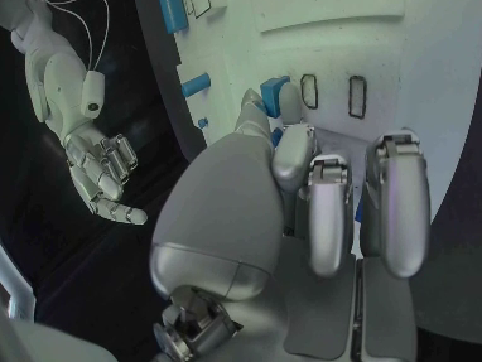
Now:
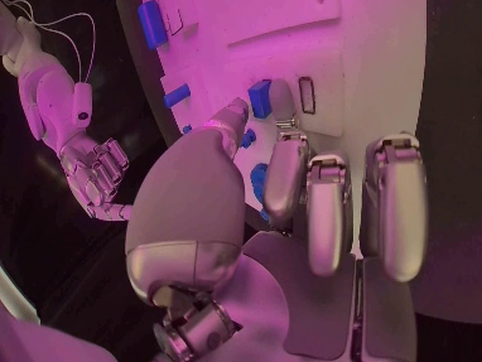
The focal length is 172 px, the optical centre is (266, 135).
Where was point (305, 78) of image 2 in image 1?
[358, 78]
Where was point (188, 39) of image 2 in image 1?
[212, 24]
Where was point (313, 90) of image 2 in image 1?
[365, 92]
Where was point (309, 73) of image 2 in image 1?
[363, 73]
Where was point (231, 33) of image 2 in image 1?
[270, 18]
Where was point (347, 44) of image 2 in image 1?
[406, 47]
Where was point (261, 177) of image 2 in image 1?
hidden
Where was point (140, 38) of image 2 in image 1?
[156, 23]
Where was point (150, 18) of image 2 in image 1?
out of view
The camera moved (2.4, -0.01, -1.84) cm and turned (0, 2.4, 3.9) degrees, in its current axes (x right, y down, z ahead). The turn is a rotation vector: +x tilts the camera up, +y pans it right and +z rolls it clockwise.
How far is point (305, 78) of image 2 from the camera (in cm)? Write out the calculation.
Match in image 1: (358, 78)
Lens distortion: too large to triangulate
Depth ≈ 11.9 cm
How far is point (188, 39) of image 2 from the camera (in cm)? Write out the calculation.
Match in image 1: (212, 24)
Lens distortion: too large to triangulate
Depth ≈ 19.7 cm
